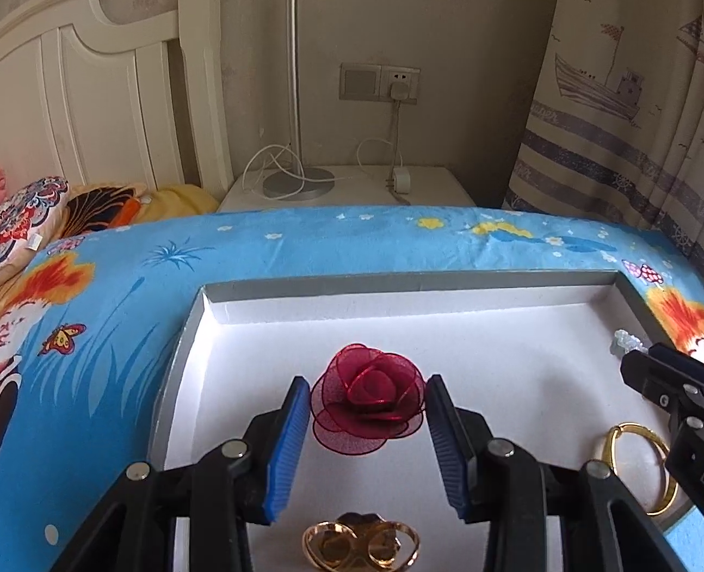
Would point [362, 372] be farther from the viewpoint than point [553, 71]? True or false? false
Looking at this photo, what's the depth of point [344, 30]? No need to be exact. 57 cm
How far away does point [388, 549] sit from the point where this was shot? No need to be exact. 9 cm
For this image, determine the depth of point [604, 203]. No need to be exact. 46 cm
